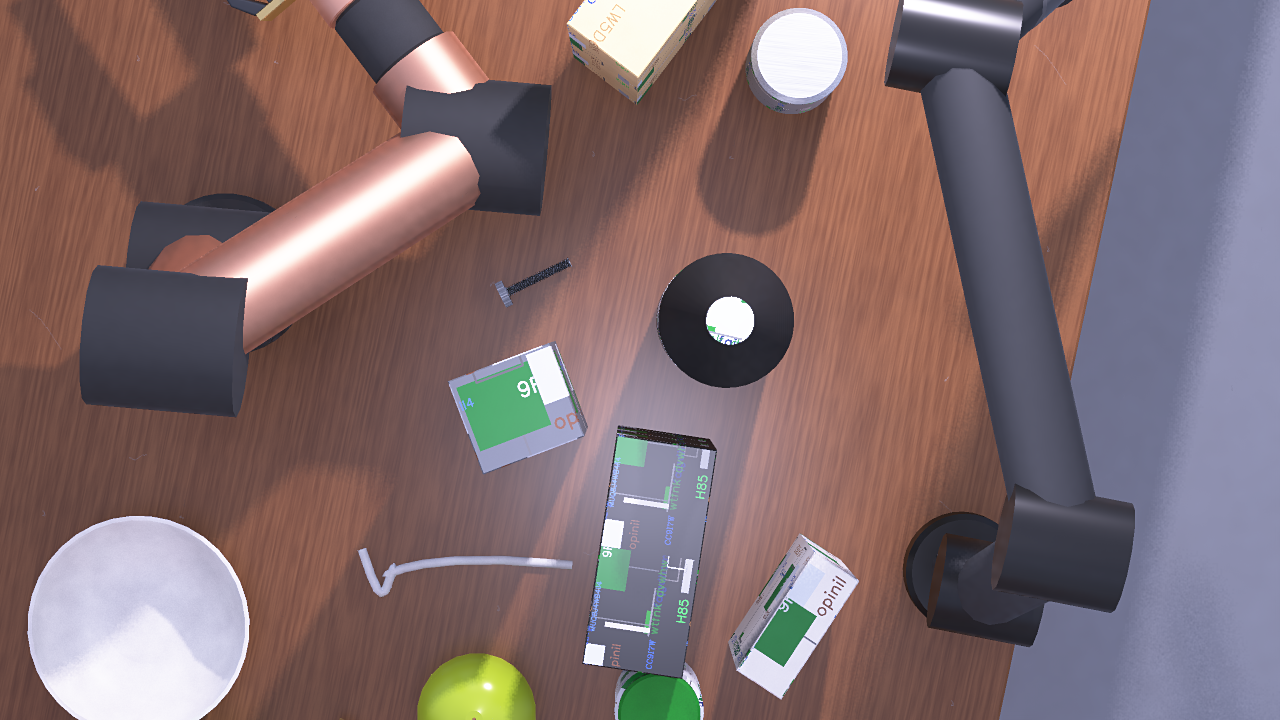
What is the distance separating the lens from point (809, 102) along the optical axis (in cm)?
231.0

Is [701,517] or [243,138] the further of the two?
[243,138]

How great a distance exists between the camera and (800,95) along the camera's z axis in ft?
7.565

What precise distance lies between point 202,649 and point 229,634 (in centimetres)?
2.7

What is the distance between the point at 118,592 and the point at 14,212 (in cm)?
28.3

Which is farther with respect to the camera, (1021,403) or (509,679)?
(509,679)

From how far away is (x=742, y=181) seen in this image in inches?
95.61

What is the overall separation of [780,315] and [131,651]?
0.572 metres

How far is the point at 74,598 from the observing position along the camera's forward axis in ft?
7.935

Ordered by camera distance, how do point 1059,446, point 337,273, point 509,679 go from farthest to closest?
point 509,679 > point 337,273 > point 1059,446

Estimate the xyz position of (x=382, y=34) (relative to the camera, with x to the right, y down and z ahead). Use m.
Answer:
(-0.171, -0.216, 2.243)

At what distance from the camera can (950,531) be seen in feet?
7.865

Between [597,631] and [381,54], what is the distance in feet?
1.341

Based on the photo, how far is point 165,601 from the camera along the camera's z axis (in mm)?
2427

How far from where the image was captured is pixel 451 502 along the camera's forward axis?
243.1 cm

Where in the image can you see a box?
[650,552]

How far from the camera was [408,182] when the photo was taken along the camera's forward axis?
219.5 cm

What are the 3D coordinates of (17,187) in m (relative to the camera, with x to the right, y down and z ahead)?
(-0.448, -0.124, 2.427)
